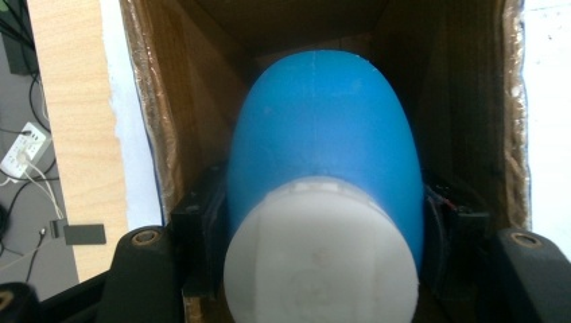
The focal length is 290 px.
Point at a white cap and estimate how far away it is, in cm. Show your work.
Location: (319, 265)
Edge pixels: (229, 250), (408, 250)
Apparent span = 408 - 229 = 179 px
Real span ~ 3.7 cm
Distance from the camera = focal length * real span / apparent span = 290 * 3.7 / 179 = 6.0 cm
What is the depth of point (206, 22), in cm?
12.6
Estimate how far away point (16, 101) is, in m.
1.009
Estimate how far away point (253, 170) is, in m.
0.077
